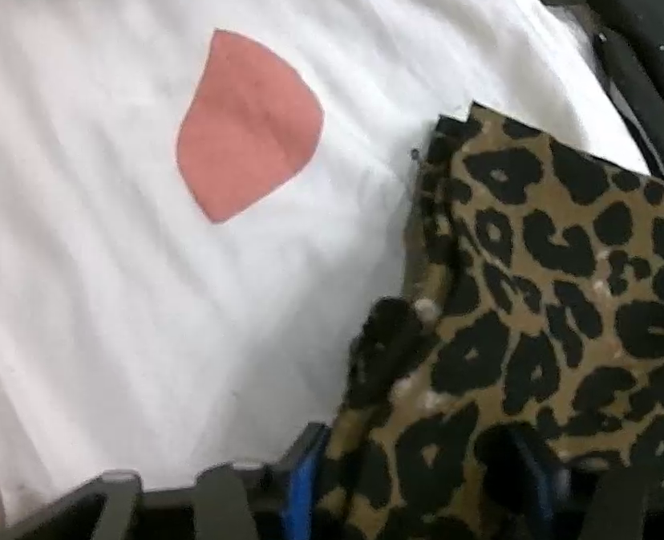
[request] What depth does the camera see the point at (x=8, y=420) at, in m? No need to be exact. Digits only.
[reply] 0.12
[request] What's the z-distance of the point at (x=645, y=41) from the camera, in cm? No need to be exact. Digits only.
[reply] 29
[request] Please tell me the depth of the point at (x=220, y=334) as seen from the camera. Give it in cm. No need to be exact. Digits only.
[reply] 15
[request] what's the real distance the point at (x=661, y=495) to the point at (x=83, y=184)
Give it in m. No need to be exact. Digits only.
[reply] 0.16
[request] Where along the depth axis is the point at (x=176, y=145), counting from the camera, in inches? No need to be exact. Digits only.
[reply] 7
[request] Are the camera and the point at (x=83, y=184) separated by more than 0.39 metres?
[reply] No
